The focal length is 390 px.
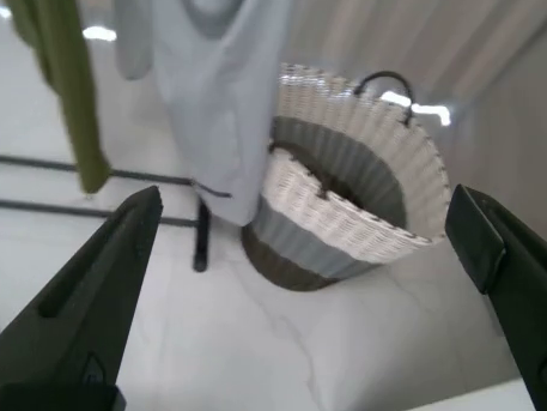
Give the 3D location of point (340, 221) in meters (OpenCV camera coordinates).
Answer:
(0.129, 0.028, 0.740)

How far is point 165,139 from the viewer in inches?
48.93

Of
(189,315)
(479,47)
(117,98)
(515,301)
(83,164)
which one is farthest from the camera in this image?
(479,47)

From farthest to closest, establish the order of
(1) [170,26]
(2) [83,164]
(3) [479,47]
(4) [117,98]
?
(3) [479,47]
(4) [117,98]
(2) [83,164]
(1) [170,26]

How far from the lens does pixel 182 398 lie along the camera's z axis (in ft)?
2.83

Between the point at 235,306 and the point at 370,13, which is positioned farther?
the point at 370,13

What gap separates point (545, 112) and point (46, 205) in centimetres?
153.9

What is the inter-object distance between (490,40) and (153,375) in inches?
64.54

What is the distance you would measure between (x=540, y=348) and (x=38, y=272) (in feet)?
3.41

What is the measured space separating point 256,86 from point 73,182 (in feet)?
2.45

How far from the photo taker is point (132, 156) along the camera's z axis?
1.17 m

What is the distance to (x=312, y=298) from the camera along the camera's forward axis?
1086mm

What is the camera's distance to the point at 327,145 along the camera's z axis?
1.05 meters

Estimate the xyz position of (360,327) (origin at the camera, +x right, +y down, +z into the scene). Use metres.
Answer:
(0.245, 0.340, 1.075)

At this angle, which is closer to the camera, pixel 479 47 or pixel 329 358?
pixel 329 358

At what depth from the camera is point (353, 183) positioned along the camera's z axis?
1.10 m

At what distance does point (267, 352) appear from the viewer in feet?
3.18

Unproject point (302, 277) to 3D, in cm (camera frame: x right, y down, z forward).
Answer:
(7.5, 18.2, 99.0)

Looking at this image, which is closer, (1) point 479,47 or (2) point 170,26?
(2) point 170,26

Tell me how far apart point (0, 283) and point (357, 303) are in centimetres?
91.1

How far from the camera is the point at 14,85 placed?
3.958 ft

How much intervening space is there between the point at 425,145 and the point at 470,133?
2.838 feet

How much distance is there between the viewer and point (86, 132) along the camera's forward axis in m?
0.63
